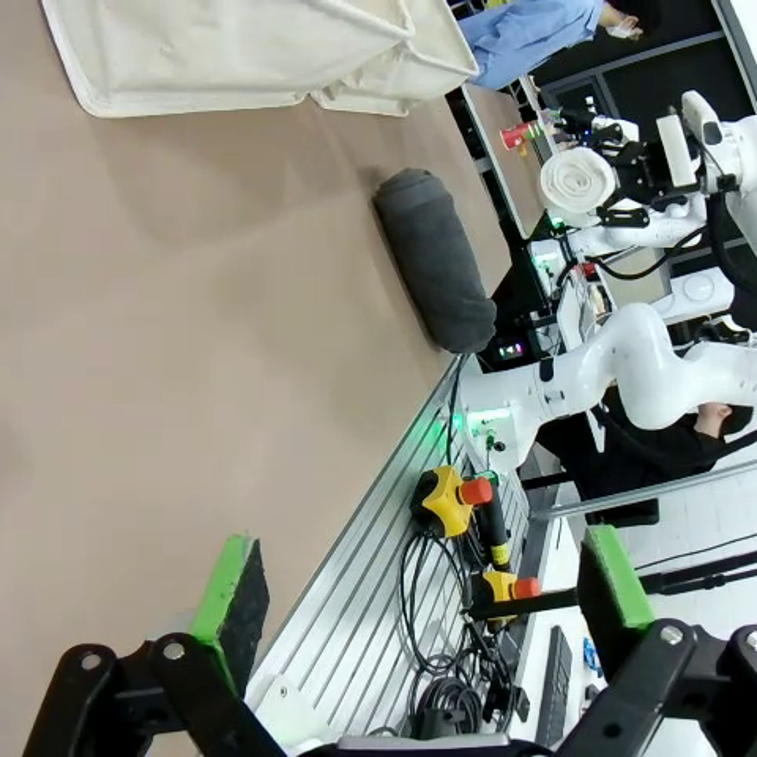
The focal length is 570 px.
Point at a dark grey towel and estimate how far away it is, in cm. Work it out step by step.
Pixel: (426, 237)
Edges: (401, 172), (472, 352)
Apparent size = sqrt((472 - 401)^2 + (352 - 172)^2) = 193 px
True size ≈ 21.2 cm
Depth = focal length * true size / apparent size = 570 * 21.2 / 193 = 62.6 cm
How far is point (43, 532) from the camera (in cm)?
20.7
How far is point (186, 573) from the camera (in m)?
0.273
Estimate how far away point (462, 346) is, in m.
0.628
